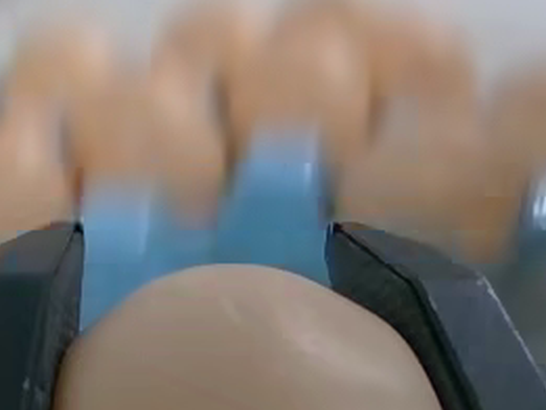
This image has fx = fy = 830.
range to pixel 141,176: 19 centimeters
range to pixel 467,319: 8 centimeters
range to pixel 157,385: 7 centimeters
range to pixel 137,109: 20 centimeters
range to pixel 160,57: 25 centimeters
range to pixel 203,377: 7 centimeters
